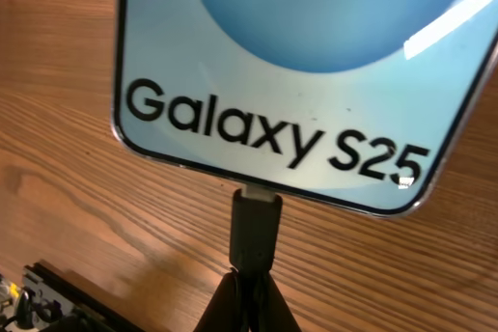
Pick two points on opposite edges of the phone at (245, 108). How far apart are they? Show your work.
Real size ~ 7.1 cm
Opposite edges: (113, 108), (471, 108)
Size in the image = 471 - 113 = 358 px
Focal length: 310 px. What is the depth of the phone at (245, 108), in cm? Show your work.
Depth = focal length * real size / size in the image = 310 * 7.1 / 358 = 6.1 cm
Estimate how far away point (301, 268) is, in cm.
28.6
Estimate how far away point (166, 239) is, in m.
0.352
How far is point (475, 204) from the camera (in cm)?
22.8
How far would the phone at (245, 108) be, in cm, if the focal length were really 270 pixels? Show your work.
Depth = focal length * real size / size in the image = 270 * 7.1 / 358 = 5.4 cm
